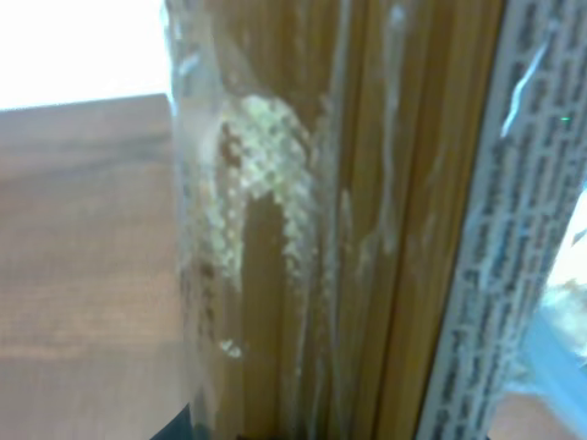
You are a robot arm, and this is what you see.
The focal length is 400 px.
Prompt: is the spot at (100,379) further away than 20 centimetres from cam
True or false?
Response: true

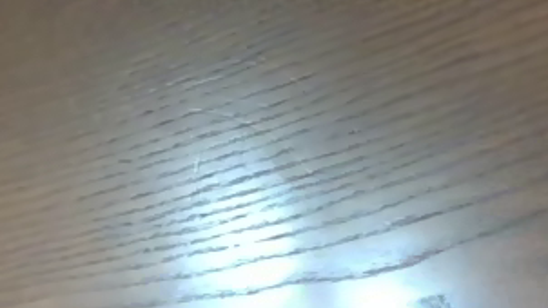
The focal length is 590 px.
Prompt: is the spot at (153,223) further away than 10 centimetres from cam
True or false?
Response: true

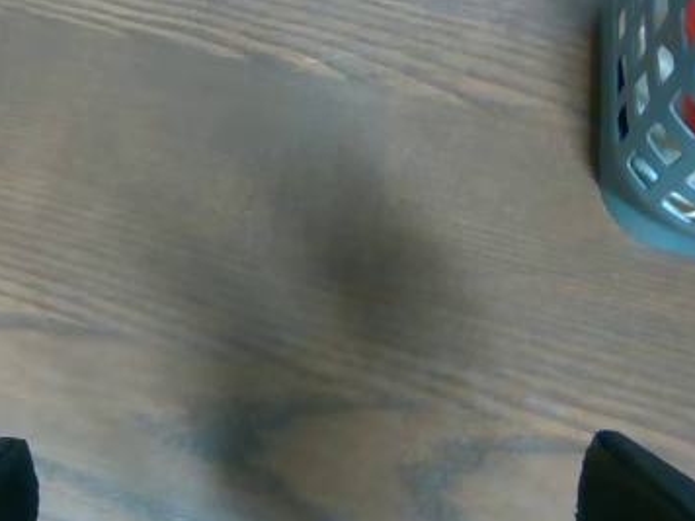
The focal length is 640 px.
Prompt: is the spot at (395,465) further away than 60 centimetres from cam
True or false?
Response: false

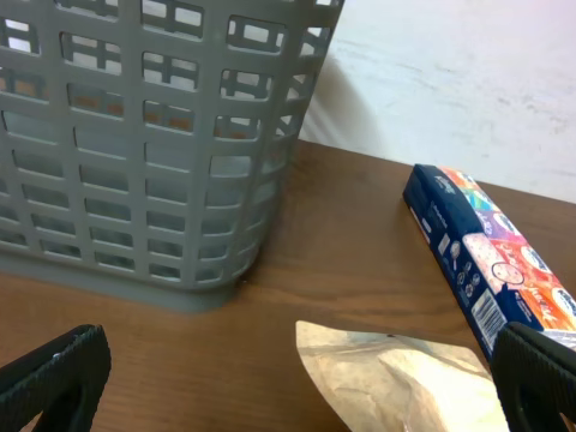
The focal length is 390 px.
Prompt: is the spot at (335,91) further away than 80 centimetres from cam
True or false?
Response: false

